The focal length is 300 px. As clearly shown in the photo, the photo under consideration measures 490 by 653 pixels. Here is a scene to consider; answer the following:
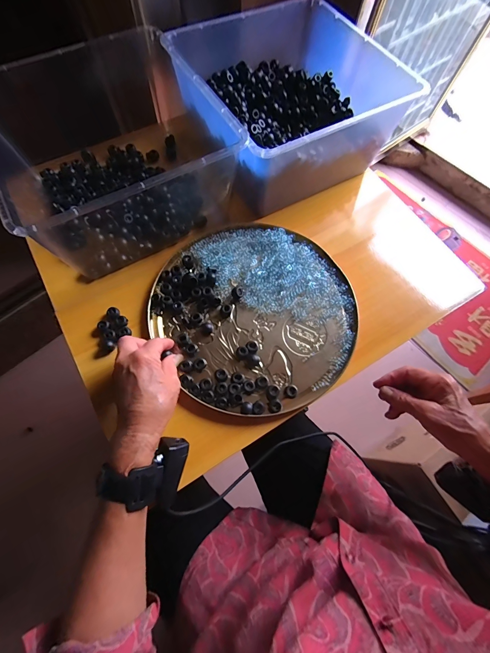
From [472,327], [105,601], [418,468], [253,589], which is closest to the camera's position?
[105,601]

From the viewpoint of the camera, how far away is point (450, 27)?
81.6 centimetres

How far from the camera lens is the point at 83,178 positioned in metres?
0.507

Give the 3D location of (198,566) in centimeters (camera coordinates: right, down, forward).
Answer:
(-6.7, 34.4, 42.4)

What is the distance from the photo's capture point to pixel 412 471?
0.584 m

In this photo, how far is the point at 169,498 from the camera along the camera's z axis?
331 millimetres

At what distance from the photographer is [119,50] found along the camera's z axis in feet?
1.961

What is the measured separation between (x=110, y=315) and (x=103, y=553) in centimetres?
27.6

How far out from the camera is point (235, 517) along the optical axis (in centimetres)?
47.7

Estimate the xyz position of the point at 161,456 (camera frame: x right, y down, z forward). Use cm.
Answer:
(-9.1, 14.3, 32.6)

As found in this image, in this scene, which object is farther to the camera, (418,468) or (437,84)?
(437,84)

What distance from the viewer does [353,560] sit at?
34.1 centimetres

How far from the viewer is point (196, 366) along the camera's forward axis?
395mm

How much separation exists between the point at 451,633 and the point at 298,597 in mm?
141

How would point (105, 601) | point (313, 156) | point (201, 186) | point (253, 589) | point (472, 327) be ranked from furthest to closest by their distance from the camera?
point (472, 327)
point (201, 186)
point (313, 156)
point (253, 589)
point (105, 601)

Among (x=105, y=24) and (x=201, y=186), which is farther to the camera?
(x=105, y=24)

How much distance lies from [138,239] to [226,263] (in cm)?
14.2

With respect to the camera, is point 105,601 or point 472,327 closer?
point 105,601

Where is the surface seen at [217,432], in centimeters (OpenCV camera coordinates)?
(-3.6, 13.7, 38.4)

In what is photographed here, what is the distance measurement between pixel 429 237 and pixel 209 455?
0.512 m

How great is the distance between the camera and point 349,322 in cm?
43.3

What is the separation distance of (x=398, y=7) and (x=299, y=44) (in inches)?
10.43

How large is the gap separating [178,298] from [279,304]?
0.149 meters
